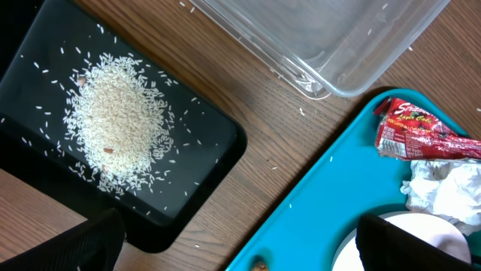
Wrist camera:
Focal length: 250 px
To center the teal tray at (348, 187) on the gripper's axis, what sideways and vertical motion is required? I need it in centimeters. Shift 13.7 centimeters right and 12.4 centimeters down.
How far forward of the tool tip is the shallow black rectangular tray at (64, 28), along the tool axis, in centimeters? Around 20.8 centimeters forward.
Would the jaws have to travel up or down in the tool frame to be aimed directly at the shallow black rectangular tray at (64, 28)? Move up.
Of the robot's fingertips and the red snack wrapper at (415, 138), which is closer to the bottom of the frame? The robot's fingertips are nearer the bottom of the frame than the red snack wrapper at (415, 138).
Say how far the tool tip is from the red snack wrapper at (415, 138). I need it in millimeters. Distance is 271 millimeters.
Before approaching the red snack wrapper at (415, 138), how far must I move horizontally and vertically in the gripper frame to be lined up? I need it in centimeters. You'd move 19.9 centimeters right and 5.1 centimeters down.
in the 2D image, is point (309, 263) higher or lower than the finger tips In the 2D image, point (309, 263) appears lower than the finger tips.
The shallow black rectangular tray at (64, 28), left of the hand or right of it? Left.
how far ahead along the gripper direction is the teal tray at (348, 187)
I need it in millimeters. Approx. 180 millimeters.
